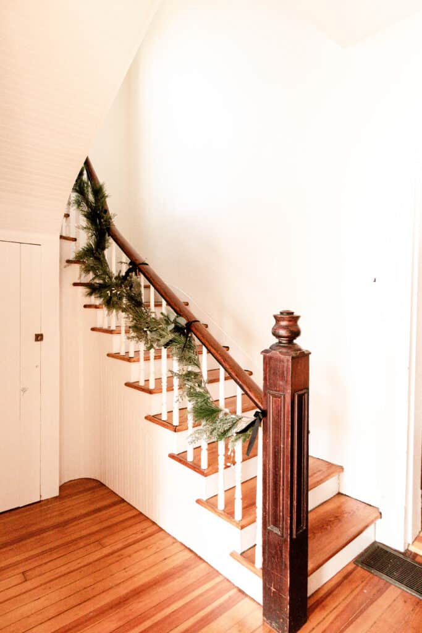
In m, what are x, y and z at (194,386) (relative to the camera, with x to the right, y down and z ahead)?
(-0.08, 0.34, 1.85)

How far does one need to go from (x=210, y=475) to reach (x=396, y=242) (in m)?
1.59

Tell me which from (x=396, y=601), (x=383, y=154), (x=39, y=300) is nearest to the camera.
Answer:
(x=396, y=601)

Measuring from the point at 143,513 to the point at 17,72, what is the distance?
8.34ft

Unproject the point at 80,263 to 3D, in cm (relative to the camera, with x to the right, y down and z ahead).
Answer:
(-99, -40, 285)

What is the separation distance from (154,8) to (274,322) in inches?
73.8

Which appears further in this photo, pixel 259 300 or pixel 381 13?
pixel 259 300

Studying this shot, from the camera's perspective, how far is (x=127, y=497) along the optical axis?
2.65 metres

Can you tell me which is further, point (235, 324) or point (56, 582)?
point (235, 324)

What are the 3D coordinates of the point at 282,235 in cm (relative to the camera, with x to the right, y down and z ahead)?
(50, -57, 265)

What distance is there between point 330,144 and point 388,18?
0.64 metres

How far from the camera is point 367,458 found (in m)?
2.23

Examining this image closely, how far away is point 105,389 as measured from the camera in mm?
2881

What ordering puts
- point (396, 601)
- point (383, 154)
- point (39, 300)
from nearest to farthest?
point (396, 601) < point (383, 154) < point (39, 300)

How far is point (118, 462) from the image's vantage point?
9.00 ft

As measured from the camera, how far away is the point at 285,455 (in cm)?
153

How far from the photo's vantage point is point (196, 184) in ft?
11.1

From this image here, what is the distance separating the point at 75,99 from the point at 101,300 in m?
1.27

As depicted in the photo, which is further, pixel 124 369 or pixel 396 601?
pixel 124 369

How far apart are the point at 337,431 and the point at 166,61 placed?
3.73 m

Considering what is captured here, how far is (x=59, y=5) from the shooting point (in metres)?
1.52

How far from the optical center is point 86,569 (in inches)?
77.9

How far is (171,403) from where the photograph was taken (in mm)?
2545
